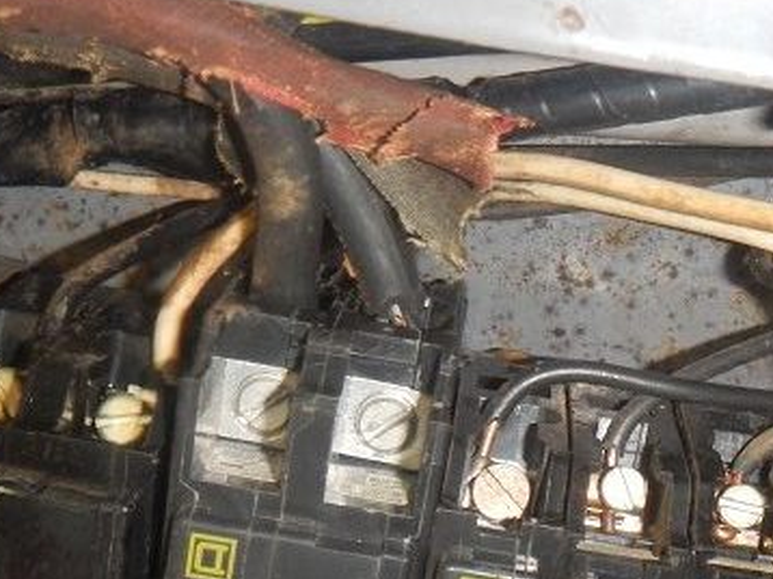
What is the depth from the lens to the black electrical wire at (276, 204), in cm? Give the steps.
Edge pixels: (266, 102), (296, 318)
Physical size across the view ≈ 3.4 cm
Apparent size = √((296 − 266)² + (318 − 102)²) = 218 px
Focal length ≈ 1480 px
Depth = focal length × physical size ÷ apparent size = 1480 × 3.4 ÷ 218 = 23.1 cm
